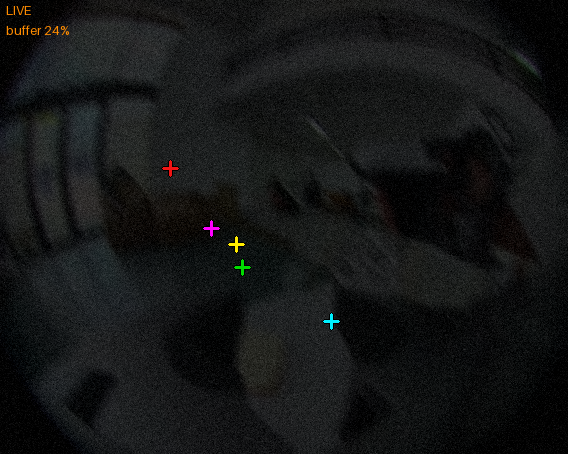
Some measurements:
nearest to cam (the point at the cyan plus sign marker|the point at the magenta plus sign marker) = point at the cyan plus sign marker
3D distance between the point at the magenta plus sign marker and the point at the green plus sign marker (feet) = 3.7
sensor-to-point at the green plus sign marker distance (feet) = 4.9
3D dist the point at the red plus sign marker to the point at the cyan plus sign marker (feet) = 10.6
